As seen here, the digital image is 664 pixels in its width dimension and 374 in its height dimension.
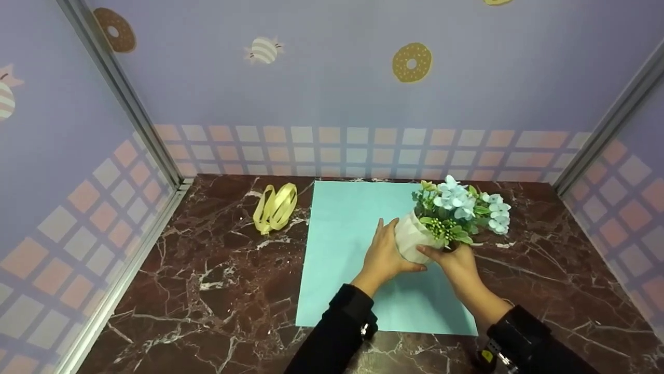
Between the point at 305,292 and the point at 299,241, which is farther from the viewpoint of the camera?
the point at 299,241

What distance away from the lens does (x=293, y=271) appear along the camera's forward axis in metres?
0.64

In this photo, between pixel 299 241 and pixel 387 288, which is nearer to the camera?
pixel 387 288

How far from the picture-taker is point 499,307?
43.3 centimetres

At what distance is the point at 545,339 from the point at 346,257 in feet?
1.28

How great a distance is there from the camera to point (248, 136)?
0.78 metres

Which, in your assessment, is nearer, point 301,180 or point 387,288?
point 387,288

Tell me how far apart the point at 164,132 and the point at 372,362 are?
31.25 inches

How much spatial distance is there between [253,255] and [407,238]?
0.38m

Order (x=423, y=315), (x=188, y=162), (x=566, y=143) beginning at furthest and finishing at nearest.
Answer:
(x=188, y=162), (x=566, y=143), (x=423, y=315)

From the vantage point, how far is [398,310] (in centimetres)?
57.2

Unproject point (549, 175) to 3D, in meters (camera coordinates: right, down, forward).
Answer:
(0.645, -0.051, 0.815)

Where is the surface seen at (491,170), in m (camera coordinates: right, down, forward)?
(0.474, -0.067, 0.820)

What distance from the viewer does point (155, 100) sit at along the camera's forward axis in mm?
705

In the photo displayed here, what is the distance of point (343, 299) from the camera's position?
46.4 cm

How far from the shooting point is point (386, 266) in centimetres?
51.8

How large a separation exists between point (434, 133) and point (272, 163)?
0.48 metres

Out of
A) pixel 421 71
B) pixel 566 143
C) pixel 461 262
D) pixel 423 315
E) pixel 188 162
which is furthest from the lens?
pixel 188 162

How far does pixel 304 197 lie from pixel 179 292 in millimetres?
385

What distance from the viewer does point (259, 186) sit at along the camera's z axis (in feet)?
2.77

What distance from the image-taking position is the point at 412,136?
751 mm

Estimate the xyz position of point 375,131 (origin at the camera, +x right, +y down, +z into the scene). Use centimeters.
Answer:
(11.1, -16.7, 74.8)

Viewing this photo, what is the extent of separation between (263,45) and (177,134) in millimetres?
378
